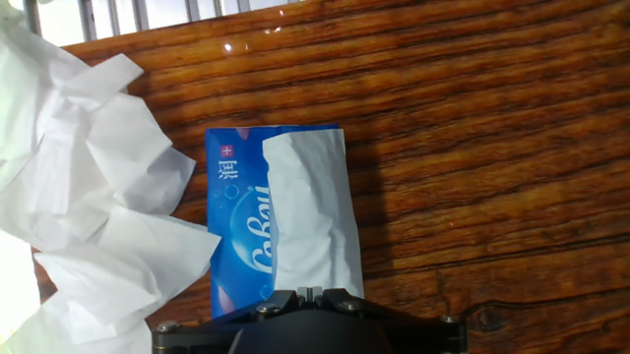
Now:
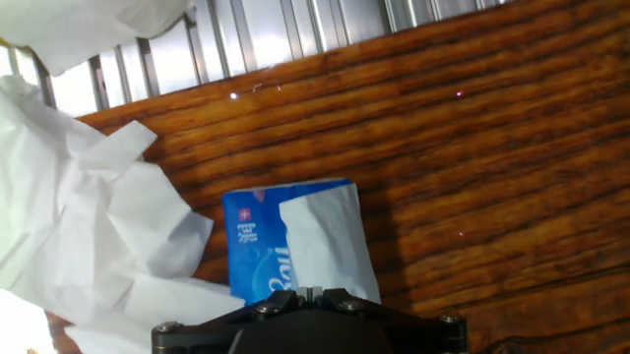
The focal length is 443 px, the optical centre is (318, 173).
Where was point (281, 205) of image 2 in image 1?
[264, 142]
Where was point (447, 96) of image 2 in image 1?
[444, 53]
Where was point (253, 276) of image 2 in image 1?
[231, 214]
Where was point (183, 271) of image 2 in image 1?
[162, 208]
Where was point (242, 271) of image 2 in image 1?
[220, 208]
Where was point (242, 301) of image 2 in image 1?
[218, 237]
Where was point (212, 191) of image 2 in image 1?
[197, 131]
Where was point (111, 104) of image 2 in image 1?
[99, 36]
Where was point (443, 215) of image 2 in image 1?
[431, 174]
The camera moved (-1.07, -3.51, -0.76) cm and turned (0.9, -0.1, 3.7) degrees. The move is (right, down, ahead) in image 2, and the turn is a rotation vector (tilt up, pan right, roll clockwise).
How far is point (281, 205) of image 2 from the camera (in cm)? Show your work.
Match in image 1: (264, 142)
Lens distortion: small
Without the rotation = (264, 142) rotated by (-0.9, 0.1, -3.7) degrees = (263, 153)
Disparity in y = 153 − 205 = -52 px
Pixels from centre = 153 − 173 = -20 px
Depth = (focal length × move down − pixels from centre × move ahead) ÷ disparity = (443 × (-3.51) − (-20) × (-0.76)) ÷ (-52) = (-1554.93 − 15.2) ÷ (-52) = -1570.13 ÷ (-52) = 30.2 cm
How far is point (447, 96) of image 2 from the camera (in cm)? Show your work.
Match in image 1: (444, 53)
Lens distortion: small
Without the rotation = (444, 53) rotated by (-0.9, 0.1, -3.7) degrees = (437, 53)
Disparity in y = 53 − 96 = -43 px
Pixels from centre = 53 − 173 = -120 px
Depth = (focal length × move down − pixels from centre × move ahead) ÷ disparity = (443 × (-3.51) − (-120) × (-0.76)) ÷ (-43) = (-1554.93 − 91.2) ÷ (-43) = -1646.13 ÷ (-43) = 38.3 cm
